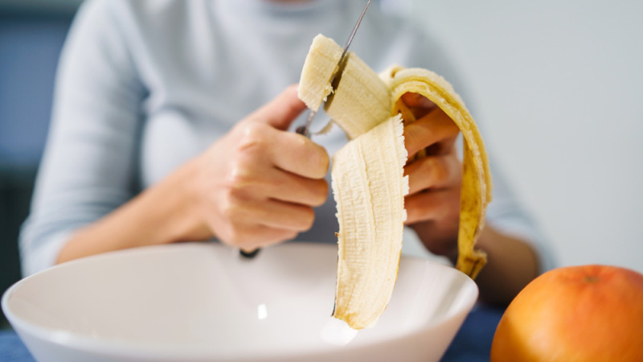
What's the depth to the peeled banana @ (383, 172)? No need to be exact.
13 in
